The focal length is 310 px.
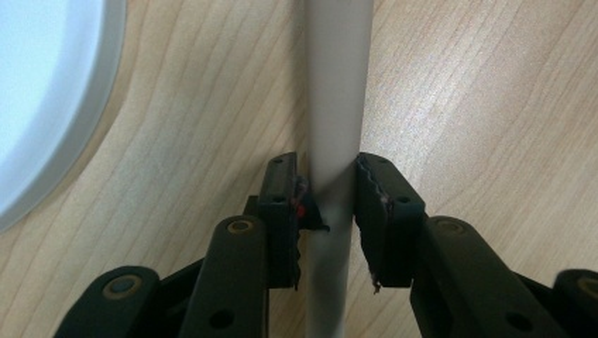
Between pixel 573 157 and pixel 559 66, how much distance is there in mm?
35

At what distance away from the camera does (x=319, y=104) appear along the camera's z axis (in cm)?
8.5

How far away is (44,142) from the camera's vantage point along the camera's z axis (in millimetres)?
100

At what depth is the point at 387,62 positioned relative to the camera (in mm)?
114

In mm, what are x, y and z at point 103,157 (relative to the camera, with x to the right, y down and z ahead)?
(-72, -5, 112)

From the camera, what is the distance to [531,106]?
0.384ft

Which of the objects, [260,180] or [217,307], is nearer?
[217,307]

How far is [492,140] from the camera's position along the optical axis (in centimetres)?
11.7

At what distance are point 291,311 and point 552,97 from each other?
130 millimetres

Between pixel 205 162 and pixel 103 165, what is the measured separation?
3.7 centimetres

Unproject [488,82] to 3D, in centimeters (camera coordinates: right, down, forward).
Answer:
(7.2, -3.3, 11.6)

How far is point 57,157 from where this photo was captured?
10.2 cm

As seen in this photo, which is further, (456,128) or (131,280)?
(456,128)

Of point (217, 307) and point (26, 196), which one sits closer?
point (217, 307)

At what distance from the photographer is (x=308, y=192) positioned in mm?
91

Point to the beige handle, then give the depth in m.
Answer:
[337, 141], 0.086 m

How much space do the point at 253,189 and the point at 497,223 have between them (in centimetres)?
9.7

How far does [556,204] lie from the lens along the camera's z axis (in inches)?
4.75
